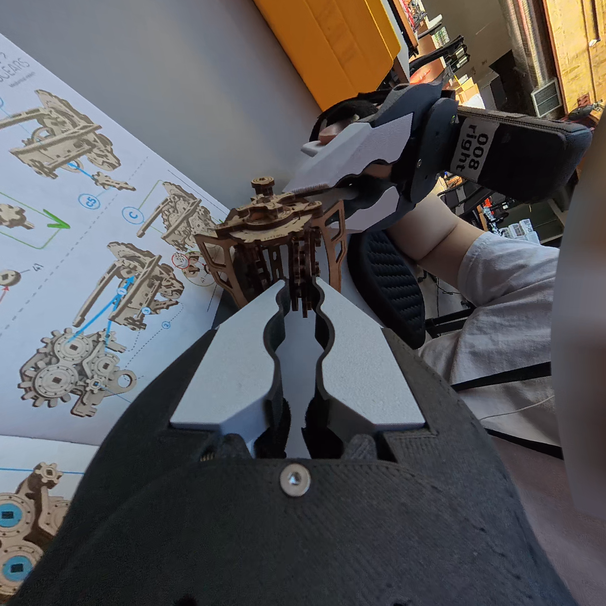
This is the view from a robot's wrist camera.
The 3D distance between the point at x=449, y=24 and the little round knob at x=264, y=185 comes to 712.1 centimetres.
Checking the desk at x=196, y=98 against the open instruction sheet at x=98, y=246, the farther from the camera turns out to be the desk.
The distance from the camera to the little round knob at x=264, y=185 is 13.4 centimetres.
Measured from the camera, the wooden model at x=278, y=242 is 12.1 centimetres away.
